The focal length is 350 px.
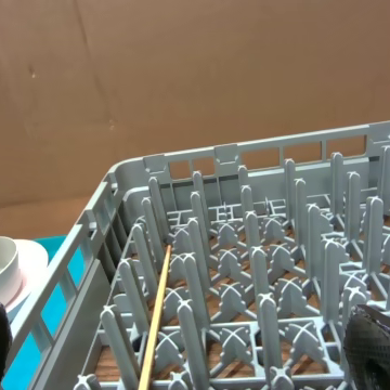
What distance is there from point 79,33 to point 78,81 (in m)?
0.07

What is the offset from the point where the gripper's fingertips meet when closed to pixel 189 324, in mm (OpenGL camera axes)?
(1, -52, -141)

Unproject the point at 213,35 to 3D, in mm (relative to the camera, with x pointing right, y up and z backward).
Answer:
(28, 239, -526)

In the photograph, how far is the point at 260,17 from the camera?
0.52 meters

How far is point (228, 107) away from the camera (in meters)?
0.57

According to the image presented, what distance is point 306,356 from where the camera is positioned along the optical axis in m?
0.28

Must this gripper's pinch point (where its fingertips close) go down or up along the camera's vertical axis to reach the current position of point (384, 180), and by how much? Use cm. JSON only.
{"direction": "up", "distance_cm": 5.1}

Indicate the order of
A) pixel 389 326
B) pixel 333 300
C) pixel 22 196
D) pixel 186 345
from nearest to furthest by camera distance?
pixel 389 326, pixel 186 345, pixel 333 300, pixel 22 196

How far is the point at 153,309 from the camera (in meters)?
0.35

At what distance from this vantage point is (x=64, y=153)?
61.5cm

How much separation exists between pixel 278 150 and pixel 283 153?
0.04 metres

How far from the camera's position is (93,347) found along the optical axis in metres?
0.30

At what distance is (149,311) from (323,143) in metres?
0.29

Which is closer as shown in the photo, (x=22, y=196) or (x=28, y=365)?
(x=28, y=365)

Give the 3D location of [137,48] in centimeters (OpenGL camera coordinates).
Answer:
(-8.9, 22.6, -53.5)

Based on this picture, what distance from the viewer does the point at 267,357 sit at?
247 millimetres

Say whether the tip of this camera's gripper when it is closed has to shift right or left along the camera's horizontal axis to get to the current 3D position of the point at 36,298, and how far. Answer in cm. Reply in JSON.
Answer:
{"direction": "left", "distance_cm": 10.6}

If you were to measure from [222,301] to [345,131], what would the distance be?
0.839 ft

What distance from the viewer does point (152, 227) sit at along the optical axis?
0.44 m

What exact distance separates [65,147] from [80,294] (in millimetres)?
376

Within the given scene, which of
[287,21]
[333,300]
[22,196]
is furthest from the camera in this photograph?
[22,196]

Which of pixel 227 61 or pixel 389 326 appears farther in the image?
pixel 227 61

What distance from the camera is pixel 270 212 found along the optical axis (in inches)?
18.20

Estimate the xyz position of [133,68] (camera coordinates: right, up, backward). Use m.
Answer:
(-0.097, 0.199, -0.549)

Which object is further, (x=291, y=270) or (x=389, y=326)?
(x=291, y=270)

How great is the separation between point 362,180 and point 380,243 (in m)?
0.14

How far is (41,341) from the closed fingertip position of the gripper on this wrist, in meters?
0.20
